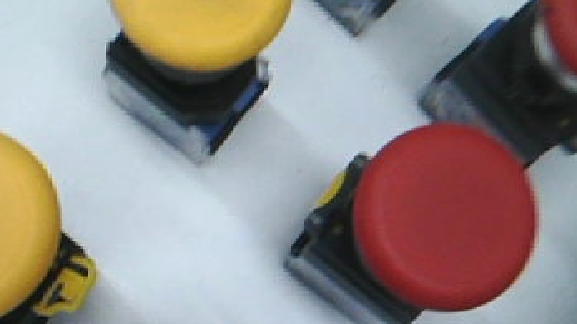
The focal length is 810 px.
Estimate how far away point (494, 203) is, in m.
0.165
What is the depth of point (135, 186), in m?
0.231
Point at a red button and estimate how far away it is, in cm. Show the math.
Pixel: (443, 203)
Edge pixels: (443, 123), (443, 309)
Size in the image = 309 - 123 = 186 px
Actual size ≈ 3.8 cm
Depth = focal length × actual size / size in the image = 810 × 3.8 / 186 = 16.5 cm
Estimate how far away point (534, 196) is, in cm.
16.7
